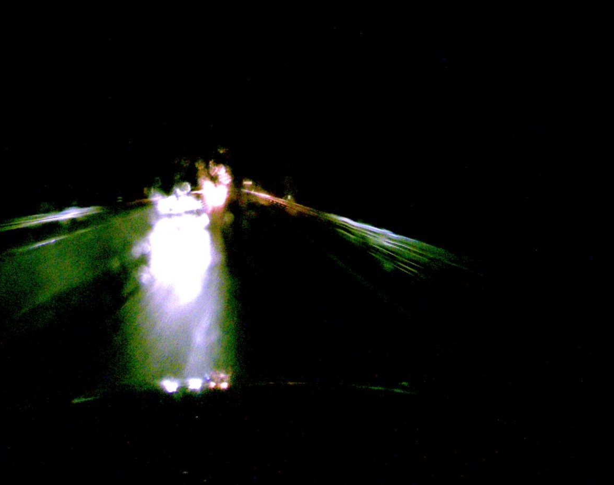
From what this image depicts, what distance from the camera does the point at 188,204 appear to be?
26114mm

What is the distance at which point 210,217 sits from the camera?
26.0 meters

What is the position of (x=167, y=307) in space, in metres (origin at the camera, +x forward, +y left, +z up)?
(6.60, 1.82, -0.84)

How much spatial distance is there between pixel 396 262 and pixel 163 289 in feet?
13.0

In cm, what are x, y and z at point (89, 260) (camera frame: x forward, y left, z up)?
(1037, 458, -41)

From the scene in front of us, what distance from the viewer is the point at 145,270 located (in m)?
9.28

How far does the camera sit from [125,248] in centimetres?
1247

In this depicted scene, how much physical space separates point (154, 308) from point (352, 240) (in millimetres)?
6741

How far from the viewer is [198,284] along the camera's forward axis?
314 inches

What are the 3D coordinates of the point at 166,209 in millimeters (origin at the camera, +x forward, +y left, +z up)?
(25825, 7326, 1615)

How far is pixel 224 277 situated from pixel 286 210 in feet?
60.5

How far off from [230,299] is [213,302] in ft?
0.83

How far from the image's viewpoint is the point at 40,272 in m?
6.24

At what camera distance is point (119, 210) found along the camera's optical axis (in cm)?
2508

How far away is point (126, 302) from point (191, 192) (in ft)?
65.5

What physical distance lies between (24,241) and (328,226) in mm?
10164

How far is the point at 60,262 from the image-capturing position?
6770 millimetres

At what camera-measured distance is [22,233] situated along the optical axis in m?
6.00
